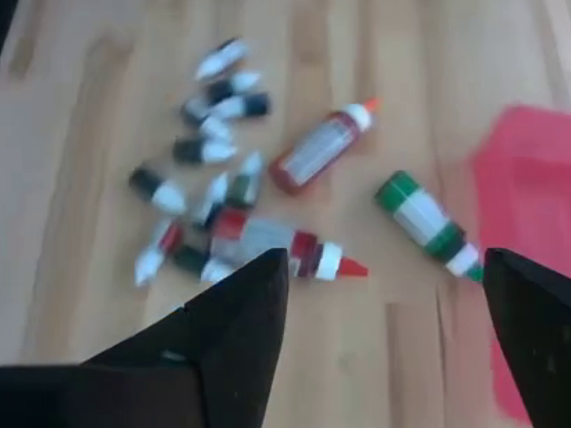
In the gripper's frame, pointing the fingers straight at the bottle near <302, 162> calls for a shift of 5 centimeters to the left and 4 centimeters down.
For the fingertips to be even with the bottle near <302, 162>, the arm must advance 24 centimeters.
